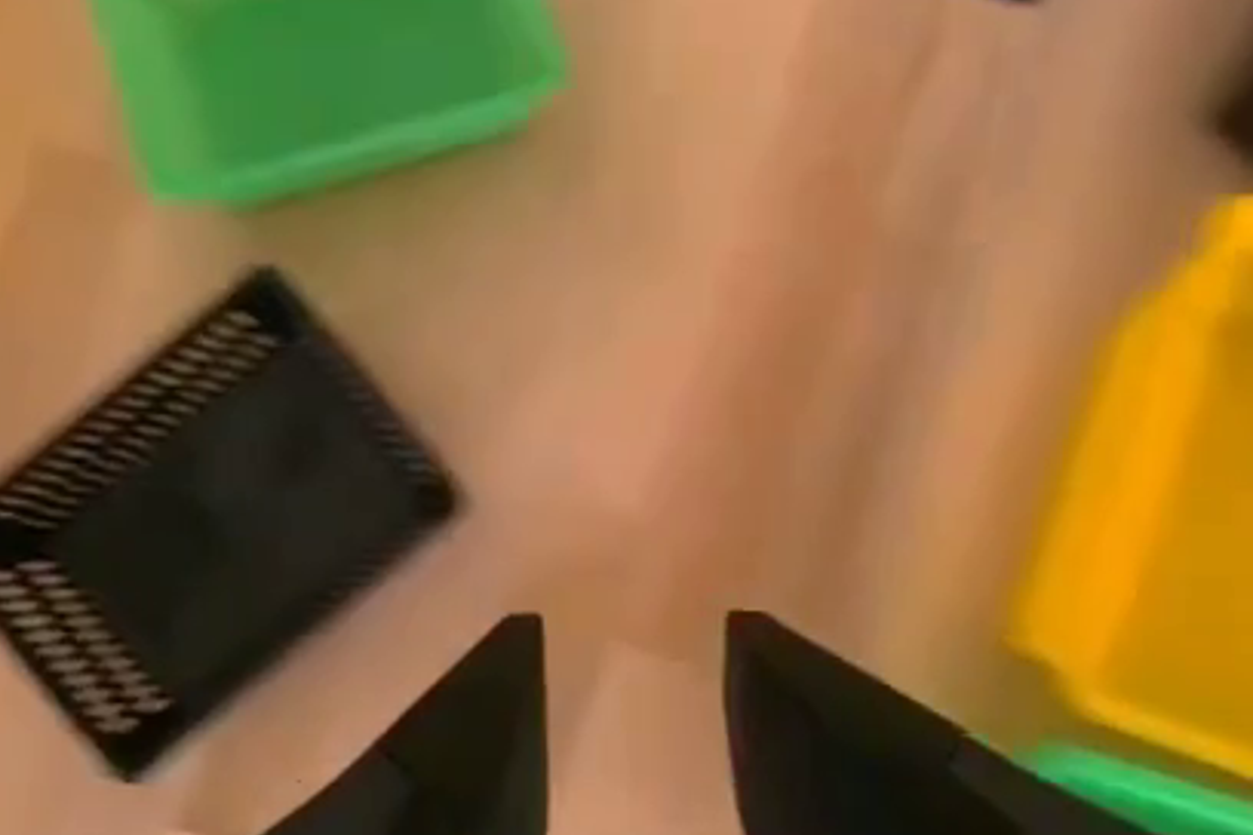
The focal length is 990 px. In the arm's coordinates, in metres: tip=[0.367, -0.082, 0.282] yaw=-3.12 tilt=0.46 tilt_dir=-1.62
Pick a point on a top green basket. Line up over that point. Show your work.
Top green basket: pixel (317, 66)
Going straight down, the gripper lands at: (552, 609)
Error right in the picture ~ -0.098 m
Error up in the picture ~ 0.224 m
Picture right, in the arm's axes = (cos(yaw), sin(yaw)) = (cos(-3.12), sin(-3.12)) = (-1.000, -0.022)
Picture up, in the arm's axes = (-sin(yaw), cos(yaw)) = (0.022, -1.000)
Move = error right * picture right + error up * picture up = -0.098 * (-1.000, -0.022) + 0.224 * (0.022, -1.000) = (0.103, -0.222) m
Target = tip + move = (0.367, -0.082) + (0.103, -0.222) = (0.470, -0.304) m
Length of the move = sqrt(0.103**2 + (-0.222)**2) = 0.245 m
Already lined up (within 0.02 m)? 0.245 >= 0.02, so no
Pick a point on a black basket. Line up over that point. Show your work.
Black basket: pixel (216, 504)
Going straight down, the gripper lands at: (552, 609)
Error right in the picture ~ -0.136 m
Error up in the picture ~ 0.041 m
Picture right, in the arm's axes = (cos(yaw), sin(yaw)) = (cos(-3.12), sin(-3.12)) = (-1.000, -0.022)
Picture up, in the arm's axes = (-sin(yaw), cos(yaw)) = (0.022, -1.000)
Move = error right * picture right + error up * picture up = -0.136 * (-1.000, -0.022) + 0.041 * (0.022, -1.000) = (0.137, -0.038) m
Target = tip + move = (0.367, -0.082) + (0.137, -0.038) = (0.504, -0.120) m
Length of the move = sqrt(0.137**2 + (-0.038)**2) = 0.142 m
Already lined up (within 0.02 m)? 0.142 >= 0.02, so no
